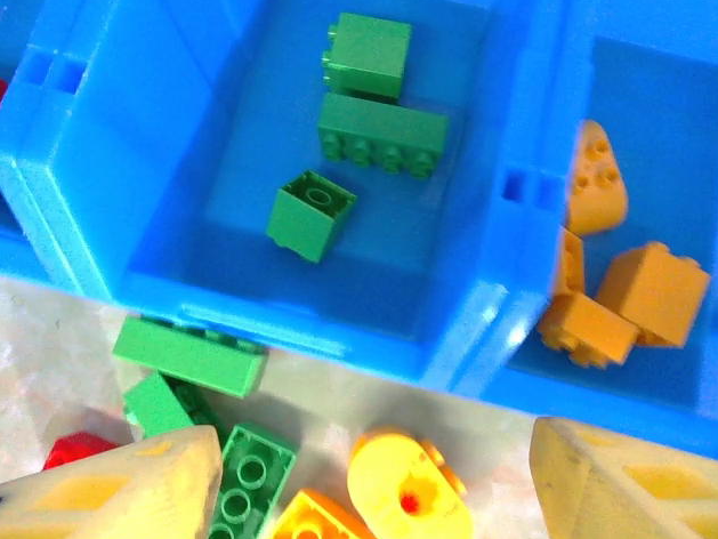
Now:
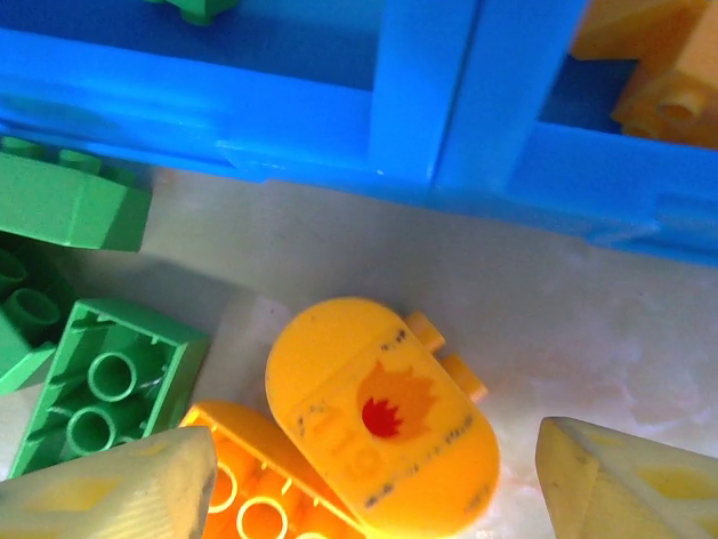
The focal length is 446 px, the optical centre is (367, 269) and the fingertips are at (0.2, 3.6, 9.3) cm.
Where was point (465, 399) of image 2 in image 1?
[455, 495]
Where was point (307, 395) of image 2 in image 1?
[371, 489]
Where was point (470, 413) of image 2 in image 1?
[457, 502]
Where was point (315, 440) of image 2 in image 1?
[375, 515]
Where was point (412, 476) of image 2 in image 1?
[425, 537]
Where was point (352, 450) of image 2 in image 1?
[394, 521]
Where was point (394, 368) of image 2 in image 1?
[418, 476]
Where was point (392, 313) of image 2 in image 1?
[418, 446]
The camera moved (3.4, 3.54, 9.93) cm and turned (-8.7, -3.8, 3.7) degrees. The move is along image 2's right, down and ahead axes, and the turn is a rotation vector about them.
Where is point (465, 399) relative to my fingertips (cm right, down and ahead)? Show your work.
In image 1: (455, 495)
Lens distortion: small, but there's too little parallax to triangulate reliably
Estimated depth: about 10.3 cm
Right of the camera = (x - centre x) * depth / focal length = (465 - 367) * 10.3 / 446 = 2.3 cm
Down from the camera = (y - centre y) * depth / focal length = (399 - 269) * 10.3 / 446 = 3.0 cm
Offset = (right, down, depth) - fingertips = (2.3, 3.0, 10.3) - (0.2, 3.6, 9.3) = (2.1, -0.6, 1.0) cm
If I closed now, would that point be between the fingertips? maybe
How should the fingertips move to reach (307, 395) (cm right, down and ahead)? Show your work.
In image 1: (371, 489)
Lens distortion: small
Corrected for the turn = (371, 489) rotated by (8.7, 3.8, -3.7) degrees = (411, 409)
Parallax in x = 411 - 307 = 104 px
Pixels from centre = 411 - 367 = 44 px
Depth = (focal length * move right - pixels from centre * move ahead) / parallax = (446 * 3.4 - 44 * 9.93) / 104 = (1516.4 - 436.92) / 104 = 1079.48 / 104 = 10.4 cm
Right of the camera = (x - centre x) * depth / focal length = (307 - 367) * 10.4 / 446 = -1.4 cm
Down from the camera = (y - centre y) * depth / focal length = (395 - 269) * 10.4 / 446 = 2.9 cm
Offset = (right, down, depth) - fingertips = (-1.4, 2.9, 10.4) - (0.2, 3.6, 9.3) = (-1.6, -0.7, 1.1) cm
If I closed now, would that point be between the fingertips? maybe
